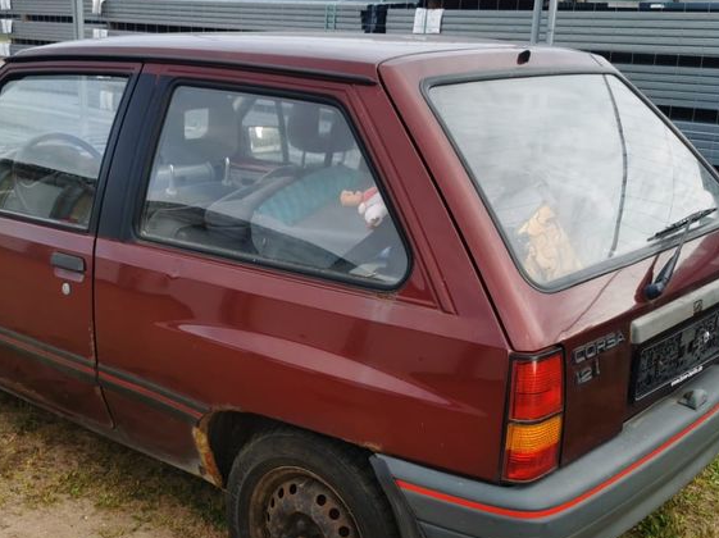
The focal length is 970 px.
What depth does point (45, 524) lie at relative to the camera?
3517mm

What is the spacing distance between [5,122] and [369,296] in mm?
1925

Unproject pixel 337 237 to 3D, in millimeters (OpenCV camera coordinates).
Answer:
(-61, -85, 2681)

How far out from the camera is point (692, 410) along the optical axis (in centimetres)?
288

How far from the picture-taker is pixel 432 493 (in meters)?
2.42

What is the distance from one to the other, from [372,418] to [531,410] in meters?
0.42

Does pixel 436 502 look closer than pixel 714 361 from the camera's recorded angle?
Yes

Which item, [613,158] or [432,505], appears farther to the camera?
[613,158]

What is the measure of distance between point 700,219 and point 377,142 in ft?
3.98

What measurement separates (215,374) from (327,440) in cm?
43

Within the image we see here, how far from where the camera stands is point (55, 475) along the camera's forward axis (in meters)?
3.87

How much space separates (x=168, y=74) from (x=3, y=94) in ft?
3.16

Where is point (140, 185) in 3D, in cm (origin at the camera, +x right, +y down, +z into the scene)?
(-71, -27, 311)

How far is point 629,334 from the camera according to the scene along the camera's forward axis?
260 cm

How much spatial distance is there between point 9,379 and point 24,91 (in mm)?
1112

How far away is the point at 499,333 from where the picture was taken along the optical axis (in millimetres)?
2311

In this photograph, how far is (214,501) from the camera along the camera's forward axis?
3.70m

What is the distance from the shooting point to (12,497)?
370 centimetres

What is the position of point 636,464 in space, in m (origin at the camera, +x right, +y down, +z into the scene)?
(0.75, 0.53, 2.61)

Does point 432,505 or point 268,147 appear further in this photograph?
point 268,147

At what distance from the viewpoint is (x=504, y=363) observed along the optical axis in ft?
7.54
